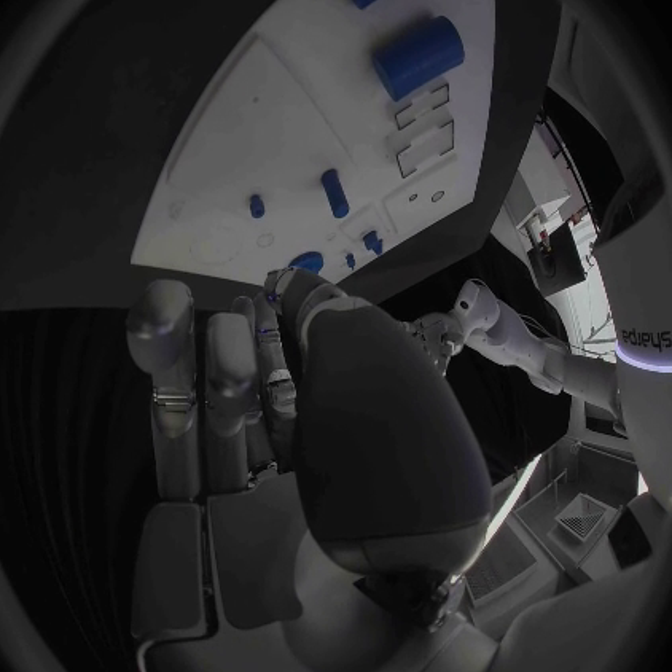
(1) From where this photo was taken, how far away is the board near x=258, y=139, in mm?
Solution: Maybe 124 millimetres.
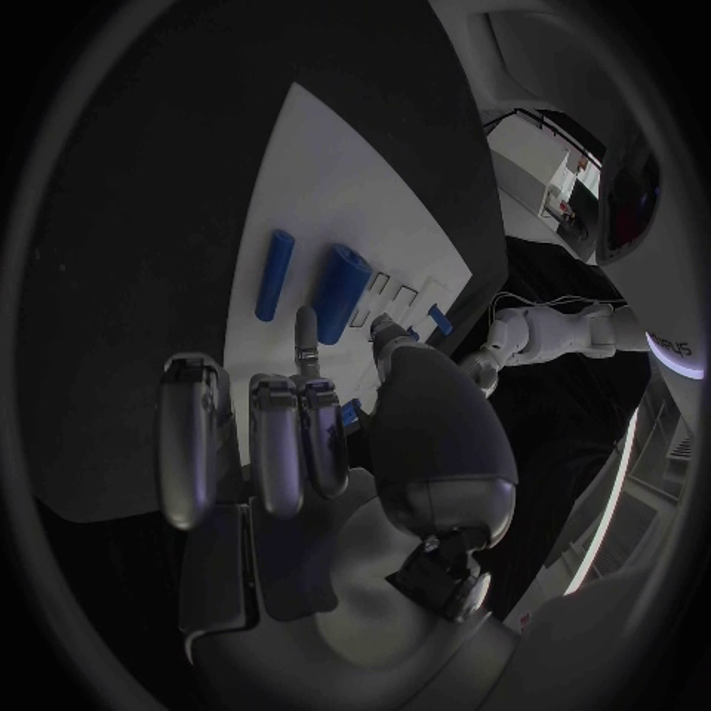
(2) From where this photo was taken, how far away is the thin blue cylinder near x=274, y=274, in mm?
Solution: Maybe 117 millimetres.
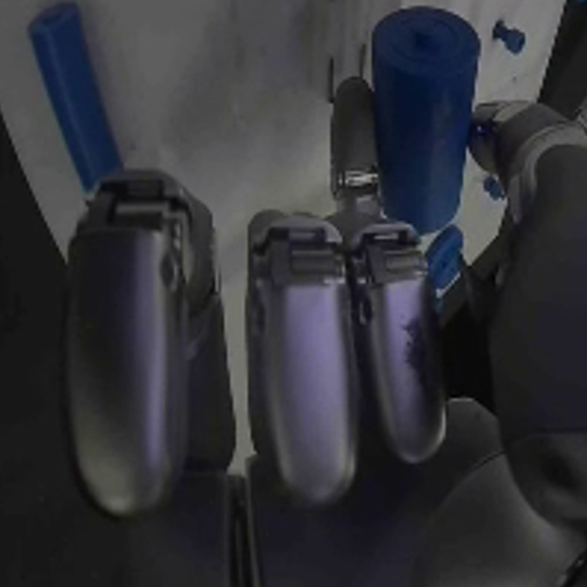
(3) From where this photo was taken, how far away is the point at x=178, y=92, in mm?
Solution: Maybe 138 millimetres.
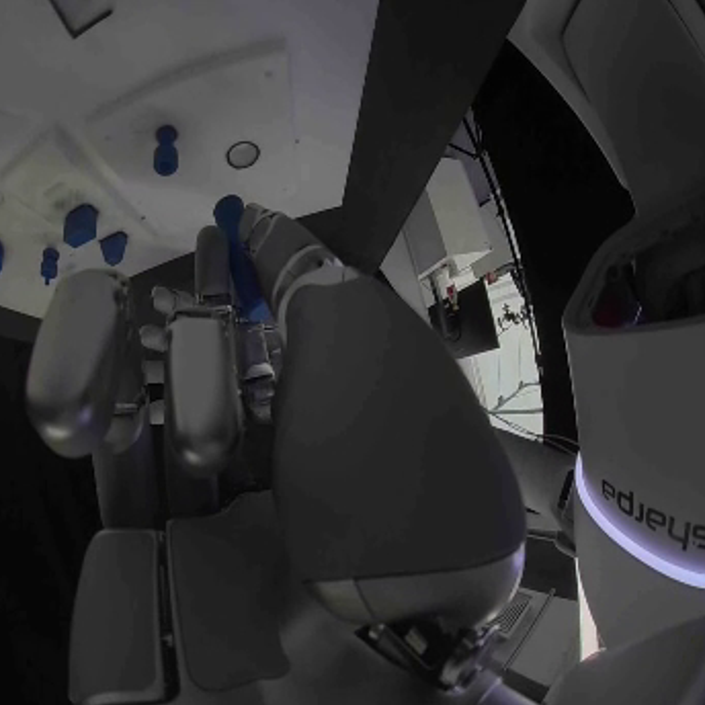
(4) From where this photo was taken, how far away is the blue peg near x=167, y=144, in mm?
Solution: Maybe 104 millimetres.
